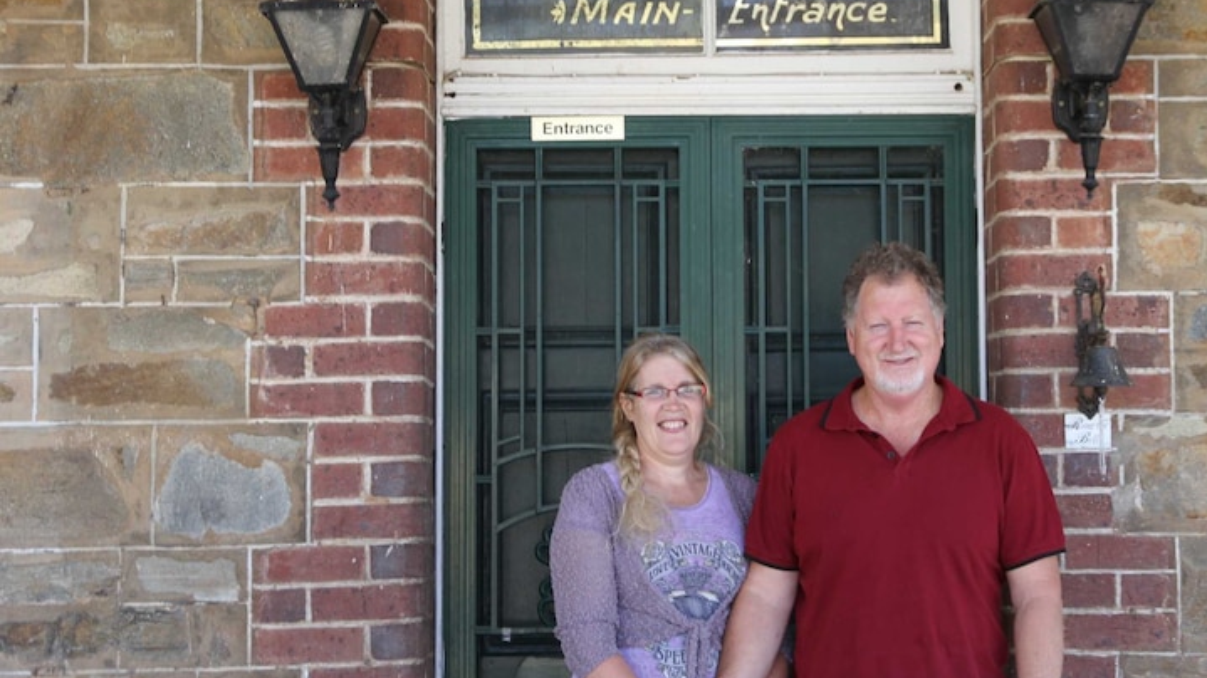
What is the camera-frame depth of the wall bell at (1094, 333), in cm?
352.0
